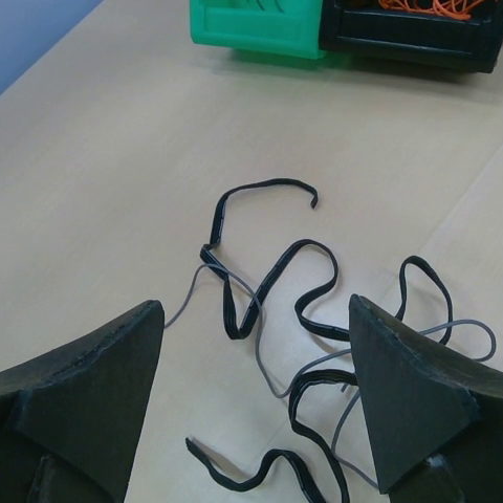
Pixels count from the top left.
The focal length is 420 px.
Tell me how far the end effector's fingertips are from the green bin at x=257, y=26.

26 centimetres

